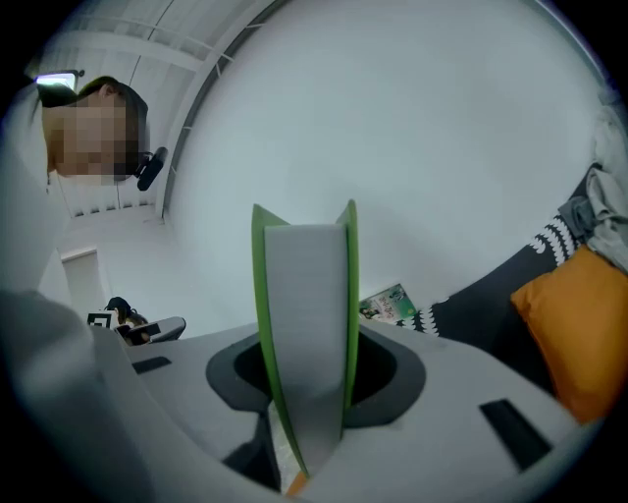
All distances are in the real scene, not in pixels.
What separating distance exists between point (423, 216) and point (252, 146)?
2.730 ft

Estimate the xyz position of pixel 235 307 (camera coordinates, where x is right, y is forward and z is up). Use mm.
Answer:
(-629, 1034, -463)

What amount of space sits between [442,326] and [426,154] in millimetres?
570

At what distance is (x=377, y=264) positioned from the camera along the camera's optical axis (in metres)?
0.51

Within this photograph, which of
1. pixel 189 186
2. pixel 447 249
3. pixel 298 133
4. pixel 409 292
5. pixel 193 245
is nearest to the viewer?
pixel 447 249

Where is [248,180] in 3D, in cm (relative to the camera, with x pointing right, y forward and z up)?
(-35.5, 70.1, 35.8)

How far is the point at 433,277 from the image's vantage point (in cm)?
42.3

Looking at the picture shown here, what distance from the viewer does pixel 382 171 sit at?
1.419 feet

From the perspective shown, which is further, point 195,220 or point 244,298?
point 195,220

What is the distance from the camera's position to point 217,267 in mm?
1041

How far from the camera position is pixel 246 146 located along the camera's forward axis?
2.186ft

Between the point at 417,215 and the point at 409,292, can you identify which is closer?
the point at 417,215

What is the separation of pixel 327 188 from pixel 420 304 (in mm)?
552

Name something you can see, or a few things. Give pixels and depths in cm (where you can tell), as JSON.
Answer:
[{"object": "pale page block", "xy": [306, 314]}, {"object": "small book", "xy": [385, 304], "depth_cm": 49.5}]

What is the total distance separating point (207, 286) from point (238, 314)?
51.2 cm

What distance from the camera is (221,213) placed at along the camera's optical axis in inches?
34.34

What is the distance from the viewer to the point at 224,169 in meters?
0.78

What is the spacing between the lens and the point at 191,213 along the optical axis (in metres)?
1.12
